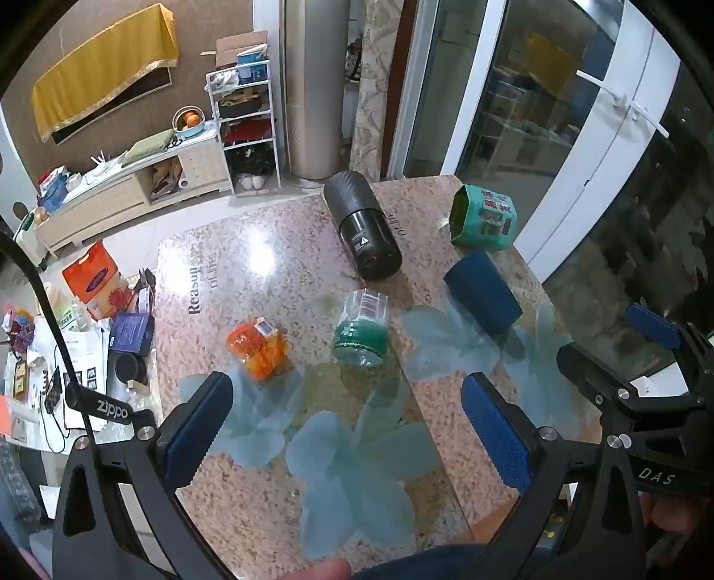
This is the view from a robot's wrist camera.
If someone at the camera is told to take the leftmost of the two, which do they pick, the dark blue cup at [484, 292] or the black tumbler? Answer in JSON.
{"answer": "the black tumbler"}
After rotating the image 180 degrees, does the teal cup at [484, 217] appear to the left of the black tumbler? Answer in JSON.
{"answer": "yes"}
